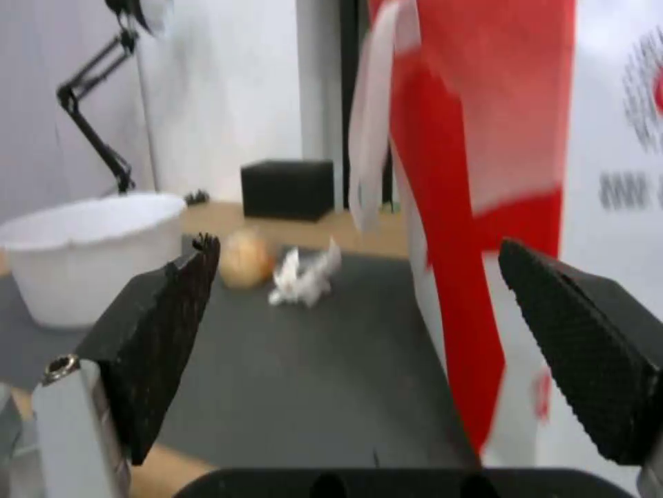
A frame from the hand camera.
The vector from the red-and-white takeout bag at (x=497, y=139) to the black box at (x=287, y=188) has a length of 62 centimetres.
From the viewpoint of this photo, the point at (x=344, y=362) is 34 centimetres away.
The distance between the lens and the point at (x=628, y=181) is 15 centimetres.
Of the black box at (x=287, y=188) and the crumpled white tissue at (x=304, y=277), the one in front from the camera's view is the crumpled white tissue.
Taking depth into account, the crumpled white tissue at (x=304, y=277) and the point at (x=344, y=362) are 12 centimetres apart.
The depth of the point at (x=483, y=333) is 20 centimetres.
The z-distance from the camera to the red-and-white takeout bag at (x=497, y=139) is 18 centimetres.
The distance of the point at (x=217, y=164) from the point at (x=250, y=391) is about 77 centimetres.
